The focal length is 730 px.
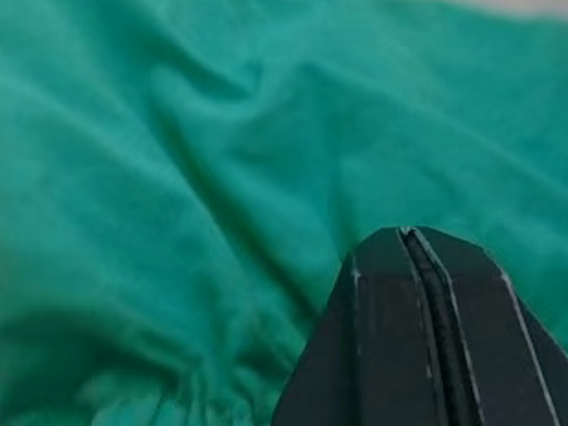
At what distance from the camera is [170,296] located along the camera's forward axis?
88mm

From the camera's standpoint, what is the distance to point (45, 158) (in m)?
0.101

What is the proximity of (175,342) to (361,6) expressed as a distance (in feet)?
0.358

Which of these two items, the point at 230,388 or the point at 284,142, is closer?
the point at 230,388

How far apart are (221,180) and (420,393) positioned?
0.057 meters

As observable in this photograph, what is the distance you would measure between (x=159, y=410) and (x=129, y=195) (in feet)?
0.105

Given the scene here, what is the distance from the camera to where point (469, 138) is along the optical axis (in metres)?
0.121

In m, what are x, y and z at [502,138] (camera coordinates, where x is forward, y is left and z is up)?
(0.127, -0.039, 0.013)

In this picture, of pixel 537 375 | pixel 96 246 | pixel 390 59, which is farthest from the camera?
pixel 390 59

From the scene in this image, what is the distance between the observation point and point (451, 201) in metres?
0.112

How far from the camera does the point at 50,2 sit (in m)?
0.136

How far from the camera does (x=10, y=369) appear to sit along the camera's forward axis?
0.276 feet

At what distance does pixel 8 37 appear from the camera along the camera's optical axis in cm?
12.7

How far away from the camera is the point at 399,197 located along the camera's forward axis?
0.111m

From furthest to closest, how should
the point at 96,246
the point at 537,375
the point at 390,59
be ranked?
the point at 390,59 > the point at 96,246 > the point at 537,375

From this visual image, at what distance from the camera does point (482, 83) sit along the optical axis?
0.143 m

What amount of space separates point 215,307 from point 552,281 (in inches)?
1.96

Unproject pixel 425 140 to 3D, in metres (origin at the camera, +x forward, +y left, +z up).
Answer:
(0.120, -0.024, 0.012)

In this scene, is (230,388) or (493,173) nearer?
(230,388)

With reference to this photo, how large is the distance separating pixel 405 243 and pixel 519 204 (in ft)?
0.138

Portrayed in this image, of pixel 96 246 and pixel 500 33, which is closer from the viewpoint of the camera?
pixel 96 246

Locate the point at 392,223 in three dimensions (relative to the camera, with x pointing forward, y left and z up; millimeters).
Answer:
(108, -16, -1)
